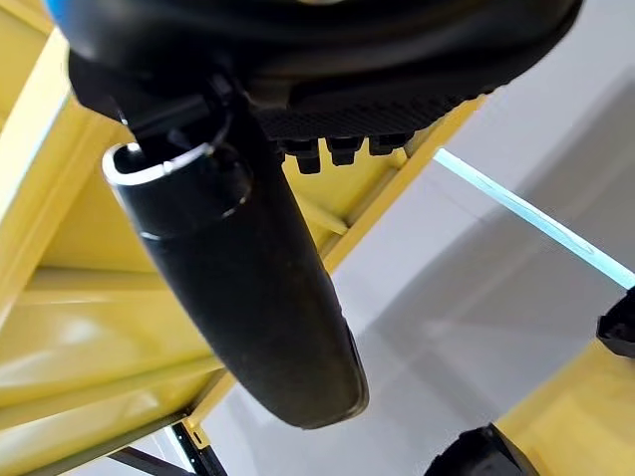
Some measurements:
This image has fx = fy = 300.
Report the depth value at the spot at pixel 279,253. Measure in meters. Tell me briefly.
0.060 meters from the camera.

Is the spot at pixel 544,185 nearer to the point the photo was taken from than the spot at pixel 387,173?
No

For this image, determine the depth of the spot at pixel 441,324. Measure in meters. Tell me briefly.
I'd say 0.678 meters.

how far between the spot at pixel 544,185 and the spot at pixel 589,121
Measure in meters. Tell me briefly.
Close to 0.146 meters.

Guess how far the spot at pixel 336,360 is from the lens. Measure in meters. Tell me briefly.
It's roughly 0.076 meters from the lens.

